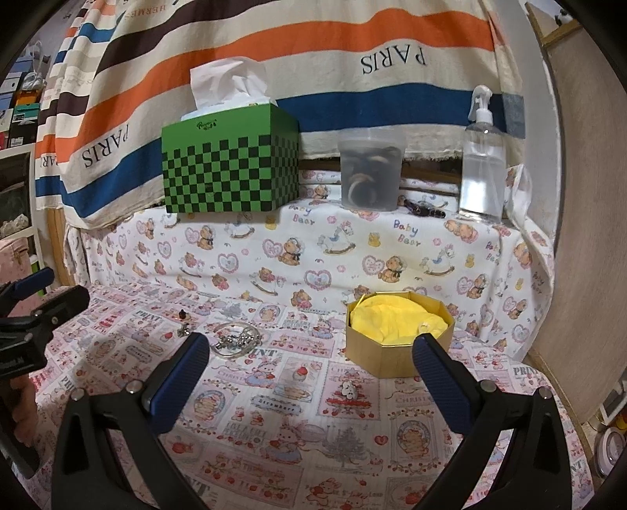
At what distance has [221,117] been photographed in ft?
0.779

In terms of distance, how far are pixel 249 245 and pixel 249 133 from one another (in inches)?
5.81

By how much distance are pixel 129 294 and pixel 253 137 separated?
0.355 metres

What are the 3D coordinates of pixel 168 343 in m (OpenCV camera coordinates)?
(-0.175, 0.095, 0.245)

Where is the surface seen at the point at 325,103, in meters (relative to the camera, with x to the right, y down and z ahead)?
(0.021, -0.252, 0.314)

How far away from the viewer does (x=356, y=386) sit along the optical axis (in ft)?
0.672

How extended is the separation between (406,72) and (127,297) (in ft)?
1.903

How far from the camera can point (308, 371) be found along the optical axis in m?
0.223

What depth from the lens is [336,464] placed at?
12.7cm

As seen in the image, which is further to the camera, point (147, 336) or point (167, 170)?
point (167, 170)

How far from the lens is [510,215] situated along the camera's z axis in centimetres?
24.8

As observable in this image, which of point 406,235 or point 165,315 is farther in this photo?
point 165,315

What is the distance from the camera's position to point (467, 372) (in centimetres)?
6.7

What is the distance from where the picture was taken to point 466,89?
23.8 cm

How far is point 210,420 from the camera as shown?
15.6 cm

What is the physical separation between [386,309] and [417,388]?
11.3cm

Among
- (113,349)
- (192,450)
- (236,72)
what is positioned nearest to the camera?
(192,450)

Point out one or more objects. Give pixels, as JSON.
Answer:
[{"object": "gold box", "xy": [398, 337]}]
